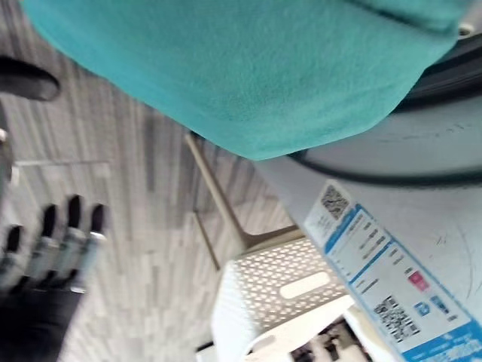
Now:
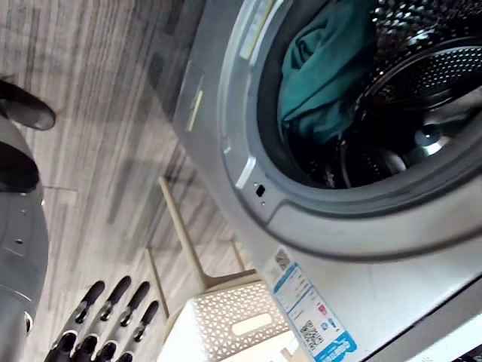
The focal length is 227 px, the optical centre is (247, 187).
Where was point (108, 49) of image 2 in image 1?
out of view
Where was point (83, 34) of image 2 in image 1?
out of view
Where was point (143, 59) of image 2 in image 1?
out of view
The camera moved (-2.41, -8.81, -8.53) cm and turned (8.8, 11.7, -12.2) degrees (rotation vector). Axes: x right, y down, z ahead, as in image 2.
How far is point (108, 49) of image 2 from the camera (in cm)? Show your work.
Same point in image 1: out of view, so can't triangulate
Depth by eye ~ 52.9 cm
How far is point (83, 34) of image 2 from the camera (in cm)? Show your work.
Same point in image 1: out of view, so can't triangulate
Depth by eye ~ 49.7 cm
